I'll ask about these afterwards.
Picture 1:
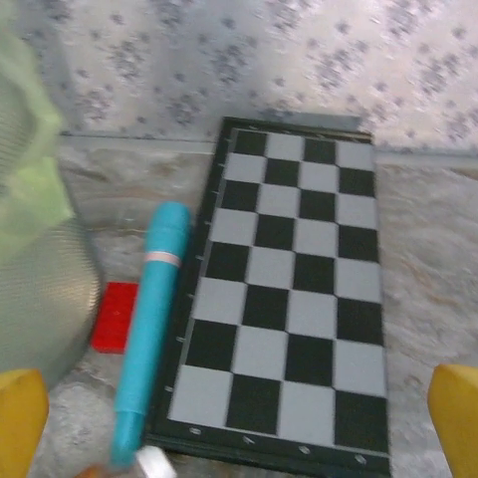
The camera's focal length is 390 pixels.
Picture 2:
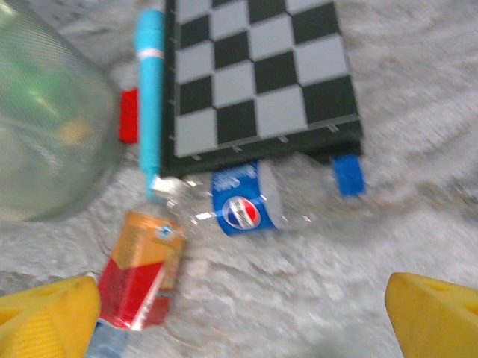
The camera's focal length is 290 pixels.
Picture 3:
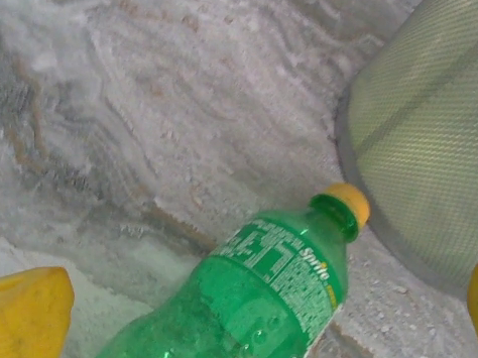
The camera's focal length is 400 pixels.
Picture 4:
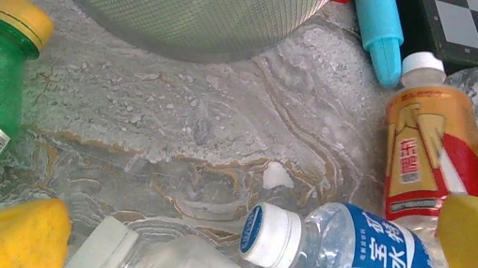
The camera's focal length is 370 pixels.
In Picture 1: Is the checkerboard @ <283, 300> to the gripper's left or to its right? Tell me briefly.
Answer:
Should be right.
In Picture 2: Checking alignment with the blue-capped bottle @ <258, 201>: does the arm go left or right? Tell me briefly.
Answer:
Right.
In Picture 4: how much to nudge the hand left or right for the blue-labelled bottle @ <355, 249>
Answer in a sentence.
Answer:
That's 0.050 metres to the right.
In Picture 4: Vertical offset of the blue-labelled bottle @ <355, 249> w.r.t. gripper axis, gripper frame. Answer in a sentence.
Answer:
Moving 0.075 metres down aligns it.
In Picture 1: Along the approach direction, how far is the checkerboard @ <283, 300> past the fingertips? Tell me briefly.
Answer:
0.214 metres from the fingertips.
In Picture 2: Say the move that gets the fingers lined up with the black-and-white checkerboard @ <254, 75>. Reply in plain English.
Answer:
0.013 metres to the right and 0.045 metres up, then it's aligned.
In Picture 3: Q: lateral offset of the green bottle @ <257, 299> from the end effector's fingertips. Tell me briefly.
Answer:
Roughly 0.004 metres to the left.
